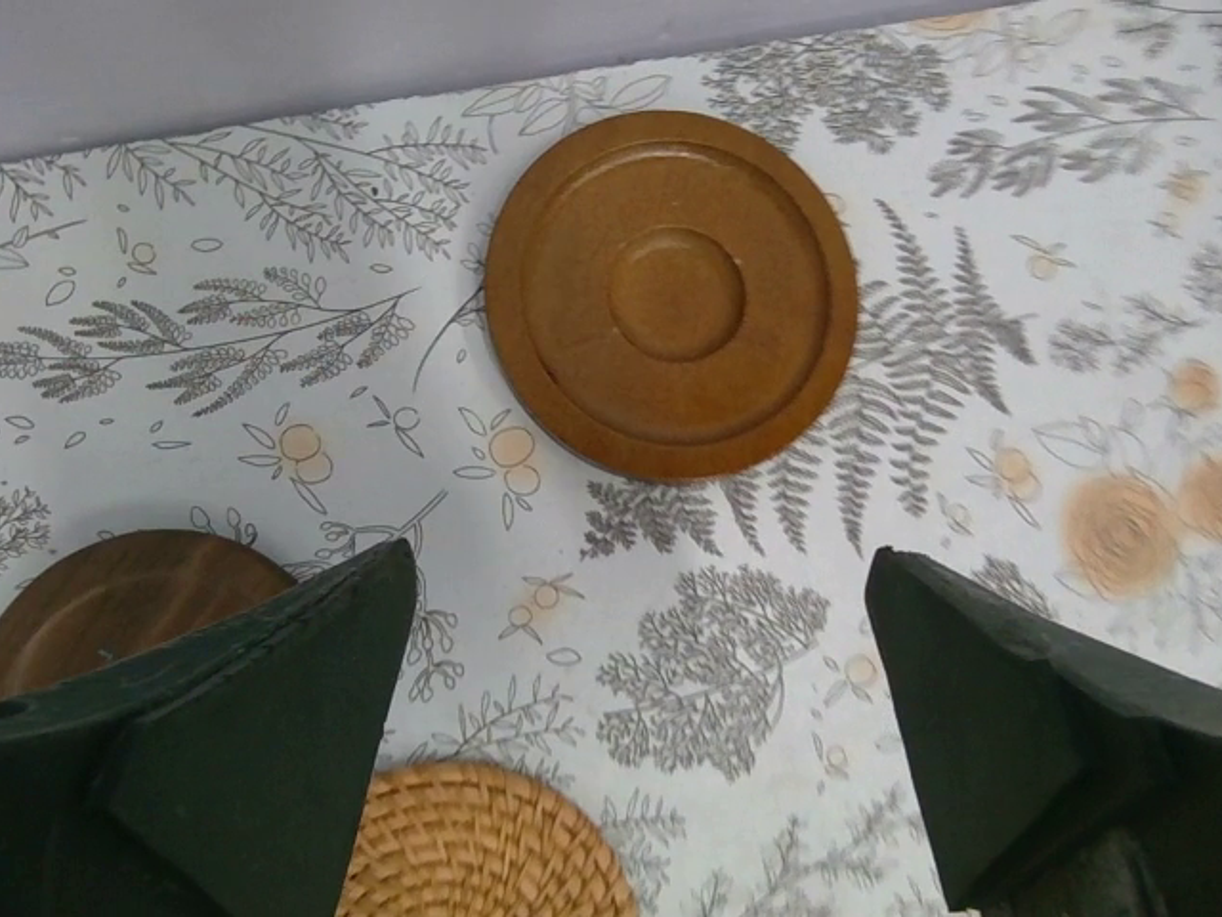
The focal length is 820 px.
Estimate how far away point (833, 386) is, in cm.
24.0
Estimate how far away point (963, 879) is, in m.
0.109
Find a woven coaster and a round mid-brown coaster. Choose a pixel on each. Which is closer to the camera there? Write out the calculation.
Woven coaster: at (480, 845), depth ≈ 21.7 cm
Round mid-brown coaster: at (671, 262), depth ≈ 24.2 cm
Comparison: 21.7 < 24.2
Answer: woven coaster
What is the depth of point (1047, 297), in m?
0.267
